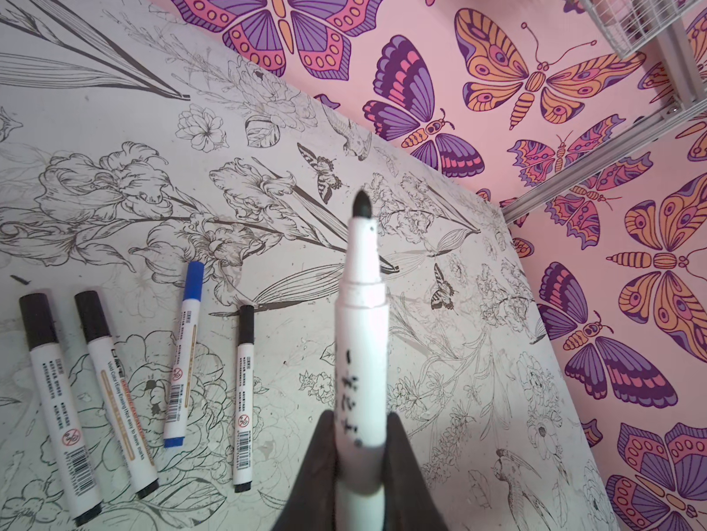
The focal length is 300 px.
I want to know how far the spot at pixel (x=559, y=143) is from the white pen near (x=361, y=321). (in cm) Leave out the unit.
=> 81
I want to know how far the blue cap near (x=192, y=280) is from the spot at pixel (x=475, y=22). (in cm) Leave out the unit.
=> 52
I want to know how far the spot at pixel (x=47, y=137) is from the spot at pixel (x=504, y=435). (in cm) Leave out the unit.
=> 62
